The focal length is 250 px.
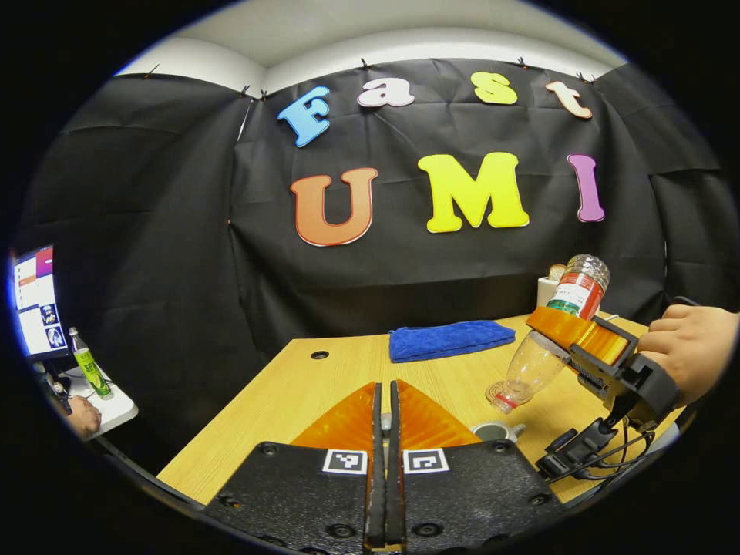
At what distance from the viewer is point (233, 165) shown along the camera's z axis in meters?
0.80

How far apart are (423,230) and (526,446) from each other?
0.67m

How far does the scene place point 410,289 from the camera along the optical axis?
28.29 inches

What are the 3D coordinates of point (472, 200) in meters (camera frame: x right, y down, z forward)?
(0.312, -0.270, 0.676)

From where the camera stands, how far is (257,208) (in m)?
0.79

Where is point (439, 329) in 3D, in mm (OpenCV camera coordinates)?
(191, 164, 647)

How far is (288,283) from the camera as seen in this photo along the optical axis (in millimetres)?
785

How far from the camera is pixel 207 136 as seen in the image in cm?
65.5

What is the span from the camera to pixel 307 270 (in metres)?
0.77

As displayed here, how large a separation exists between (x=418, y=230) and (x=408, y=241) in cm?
4.7

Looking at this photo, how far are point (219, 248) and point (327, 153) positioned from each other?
538 mm

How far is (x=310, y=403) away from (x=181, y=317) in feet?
1.75

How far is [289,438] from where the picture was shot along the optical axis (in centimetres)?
29.4

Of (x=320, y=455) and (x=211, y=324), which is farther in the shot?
(x=211, y=324)

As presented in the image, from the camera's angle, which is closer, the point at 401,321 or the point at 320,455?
the point at 320,455

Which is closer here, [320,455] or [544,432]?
[320,455]

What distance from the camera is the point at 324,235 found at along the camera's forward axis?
30.23 inches

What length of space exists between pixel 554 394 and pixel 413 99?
43.08 inches

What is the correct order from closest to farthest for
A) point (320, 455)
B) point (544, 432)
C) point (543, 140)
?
point (320, 455), point (544, 432), point (543, 140)

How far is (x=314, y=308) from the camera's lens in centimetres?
78.6

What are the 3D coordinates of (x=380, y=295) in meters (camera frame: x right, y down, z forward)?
(0.031, 0.062, 0.738)

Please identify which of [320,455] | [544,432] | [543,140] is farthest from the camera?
[543,140]

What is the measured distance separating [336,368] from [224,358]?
0.45m
